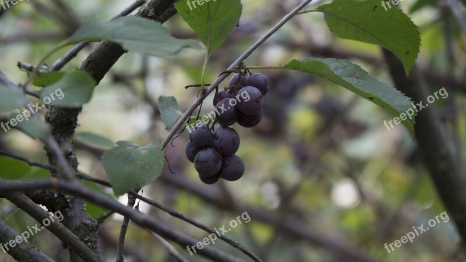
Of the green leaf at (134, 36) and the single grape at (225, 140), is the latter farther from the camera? yes
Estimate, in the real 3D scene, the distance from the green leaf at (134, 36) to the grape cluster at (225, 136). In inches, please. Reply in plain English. Straight-line distance, the green leaf at (134, 36) to the grape cluster at (225, 136): 3.2 inches.
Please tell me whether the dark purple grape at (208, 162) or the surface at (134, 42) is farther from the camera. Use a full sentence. Out of the dark purple grape at (208, 162) and the surface at (134, 42), the one further from the camera is the dark purple grape at (208, 162).
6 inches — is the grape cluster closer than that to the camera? no
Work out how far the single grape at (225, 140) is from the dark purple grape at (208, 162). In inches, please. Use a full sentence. The real-world distance between the single grape at (225, 140) and the dark purple grape at (208, 162) is approximately 0.6 inches.
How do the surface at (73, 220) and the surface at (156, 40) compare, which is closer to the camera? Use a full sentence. In the depth comparison of the surface at (73, 220) and the surface at (156, 40), the closer one is the surface at (156, 40).
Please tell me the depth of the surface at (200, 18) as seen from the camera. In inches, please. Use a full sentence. From the lens, the surface at (200, 18) is about 14.5 inches away.
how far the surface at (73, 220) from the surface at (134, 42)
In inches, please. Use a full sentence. From the surface at (73, 220) to the surface at (134, 42) it is 4.5 inches.
